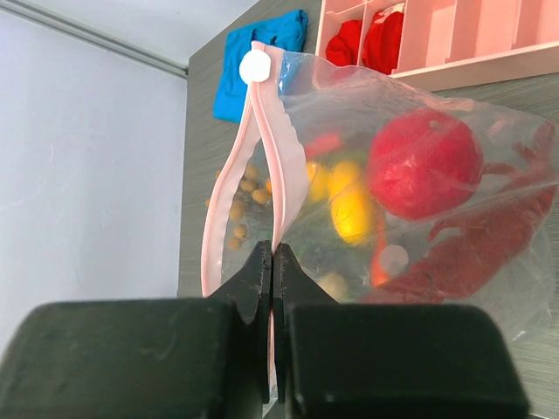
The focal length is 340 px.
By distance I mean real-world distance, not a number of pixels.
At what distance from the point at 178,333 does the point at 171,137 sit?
1025 mm

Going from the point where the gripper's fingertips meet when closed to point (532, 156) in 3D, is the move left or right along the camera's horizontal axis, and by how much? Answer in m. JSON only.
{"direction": "right", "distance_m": 0.250}

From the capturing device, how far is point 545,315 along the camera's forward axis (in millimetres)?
330

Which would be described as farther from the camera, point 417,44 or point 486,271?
point 417,44

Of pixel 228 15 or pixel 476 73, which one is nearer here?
pixel 476 73

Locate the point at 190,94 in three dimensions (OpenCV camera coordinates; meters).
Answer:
(-0.247, -0.314, 0.935)

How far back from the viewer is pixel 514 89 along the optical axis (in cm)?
37.0

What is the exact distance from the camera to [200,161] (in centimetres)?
85.8

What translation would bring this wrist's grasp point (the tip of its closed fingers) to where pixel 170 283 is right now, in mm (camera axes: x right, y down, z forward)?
(-306, 190, 807)

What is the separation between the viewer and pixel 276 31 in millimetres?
645

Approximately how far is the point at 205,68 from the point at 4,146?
1.595ft

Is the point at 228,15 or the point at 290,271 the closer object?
the point at 290,271

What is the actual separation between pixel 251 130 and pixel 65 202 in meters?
0.808

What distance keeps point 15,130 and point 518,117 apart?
917 mm

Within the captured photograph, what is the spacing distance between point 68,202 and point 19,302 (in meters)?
0.235

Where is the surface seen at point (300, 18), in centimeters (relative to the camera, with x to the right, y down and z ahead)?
(3.6, -34.2, 60.9)

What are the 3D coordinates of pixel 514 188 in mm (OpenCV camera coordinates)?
(216, -19, 312)

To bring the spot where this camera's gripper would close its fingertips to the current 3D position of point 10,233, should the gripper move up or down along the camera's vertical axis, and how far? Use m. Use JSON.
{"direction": "down", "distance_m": 0.034}

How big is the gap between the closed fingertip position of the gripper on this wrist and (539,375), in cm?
34.6

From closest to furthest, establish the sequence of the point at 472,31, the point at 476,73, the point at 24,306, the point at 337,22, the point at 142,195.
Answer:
the point at 476,73 < the point at 472,31 < the point at 337,22 < the point at 24,306 < the point at 142,195

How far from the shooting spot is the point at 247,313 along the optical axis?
7.1cm

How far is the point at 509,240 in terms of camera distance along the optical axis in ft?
1.033

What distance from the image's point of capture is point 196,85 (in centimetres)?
91.5

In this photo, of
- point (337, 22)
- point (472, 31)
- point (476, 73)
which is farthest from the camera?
point (337, 22)

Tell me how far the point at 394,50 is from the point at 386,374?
0.455 meters

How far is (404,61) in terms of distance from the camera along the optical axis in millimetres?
405

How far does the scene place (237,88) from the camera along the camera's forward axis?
0.730 meters
